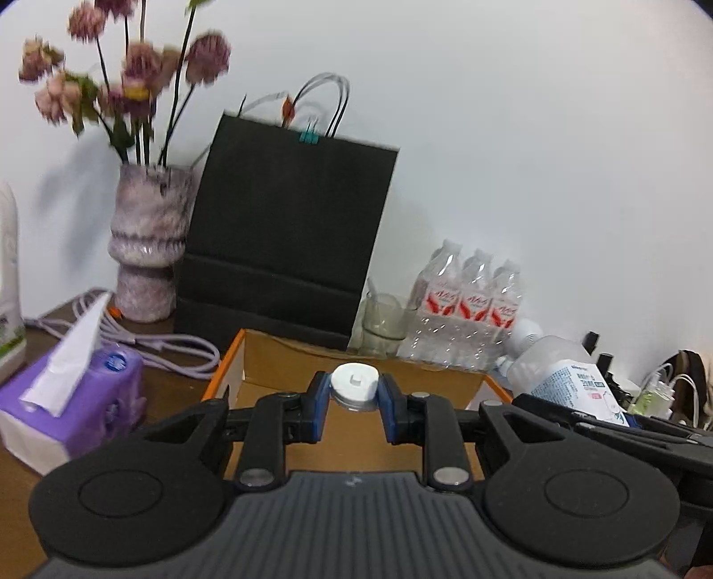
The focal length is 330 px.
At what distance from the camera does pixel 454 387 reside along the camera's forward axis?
1.418ft

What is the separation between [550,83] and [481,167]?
0.871ft

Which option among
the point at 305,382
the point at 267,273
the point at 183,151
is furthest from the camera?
the point at 183,151

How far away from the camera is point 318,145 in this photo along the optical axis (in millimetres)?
411

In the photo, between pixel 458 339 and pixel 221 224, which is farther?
pixel 458 339

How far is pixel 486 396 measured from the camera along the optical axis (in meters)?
0.41

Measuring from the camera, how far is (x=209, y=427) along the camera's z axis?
0.258ft

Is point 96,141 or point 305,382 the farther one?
point 96,141

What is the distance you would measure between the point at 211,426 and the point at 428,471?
2.22 inches

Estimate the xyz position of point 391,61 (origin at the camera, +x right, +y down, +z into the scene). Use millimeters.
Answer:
(62, -401, 458)

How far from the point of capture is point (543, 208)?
1.819 feet

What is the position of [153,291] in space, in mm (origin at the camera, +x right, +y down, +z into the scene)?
(-309, -12, 445)

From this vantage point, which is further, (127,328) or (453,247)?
(453,247)

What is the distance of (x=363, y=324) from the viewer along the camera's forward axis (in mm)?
547

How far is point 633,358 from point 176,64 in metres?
1.19

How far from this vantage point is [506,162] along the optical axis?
1.721ft

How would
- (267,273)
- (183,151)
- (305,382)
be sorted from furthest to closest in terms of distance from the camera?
(183,151), (267,273), (305,382)

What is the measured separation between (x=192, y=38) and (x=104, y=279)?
0.49m

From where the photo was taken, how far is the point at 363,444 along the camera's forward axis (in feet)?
1.12

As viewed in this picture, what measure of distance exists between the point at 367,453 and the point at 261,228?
0.31 metres

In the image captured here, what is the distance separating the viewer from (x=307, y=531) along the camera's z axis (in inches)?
1.78

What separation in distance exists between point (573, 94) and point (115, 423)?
0.89 m

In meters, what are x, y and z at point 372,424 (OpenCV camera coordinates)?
(0.021, 0.152, 0.382)
